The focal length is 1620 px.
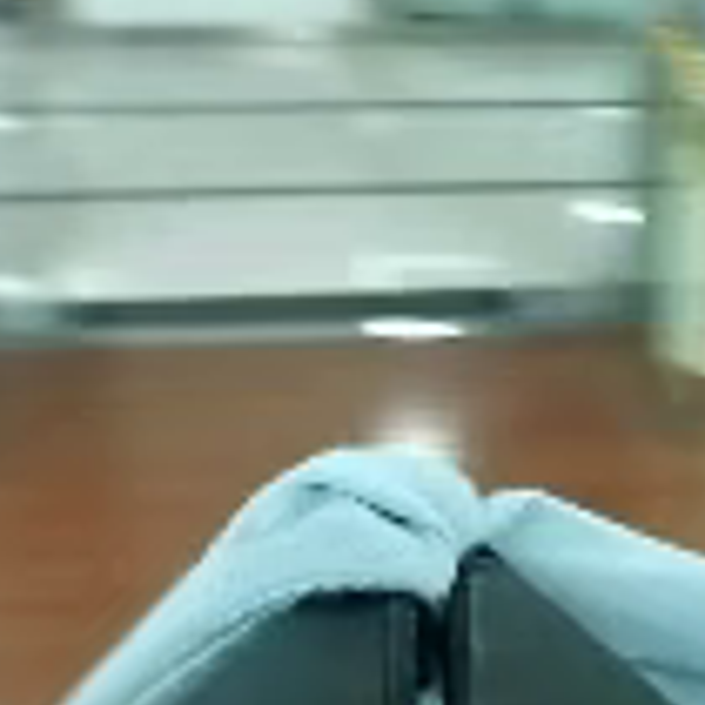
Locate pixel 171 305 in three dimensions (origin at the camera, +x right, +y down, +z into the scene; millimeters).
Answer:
(-298, -78, 2692)

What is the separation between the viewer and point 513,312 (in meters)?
2.748

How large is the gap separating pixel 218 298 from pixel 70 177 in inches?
12.22

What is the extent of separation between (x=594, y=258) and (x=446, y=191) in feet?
0.933

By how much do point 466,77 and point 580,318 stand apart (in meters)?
0.471

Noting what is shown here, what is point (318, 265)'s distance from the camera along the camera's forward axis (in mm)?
2711

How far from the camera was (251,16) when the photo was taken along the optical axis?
2.474m

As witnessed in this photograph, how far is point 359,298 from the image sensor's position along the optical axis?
2.727 meters

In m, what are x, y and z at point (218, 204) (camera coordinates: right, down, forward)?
(-0.218, -0.242, 2.655)

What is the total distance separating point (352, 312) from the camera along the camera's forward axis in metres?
2.731

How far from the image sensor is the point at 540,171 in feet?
8.765

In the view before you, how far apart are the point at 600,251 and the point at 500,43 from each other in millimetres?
406

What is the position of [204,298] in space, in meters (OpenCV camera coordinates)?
(-0.244, -0.089, 2.697)

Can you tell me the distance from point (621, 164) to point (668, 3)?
29.8 cm

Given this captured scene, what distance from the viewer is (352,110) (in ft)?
8.545

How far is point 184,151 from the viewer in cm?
261.2

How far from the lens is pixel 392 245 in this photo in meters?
2.708

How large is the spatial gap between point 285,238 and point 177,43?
0.369 metres
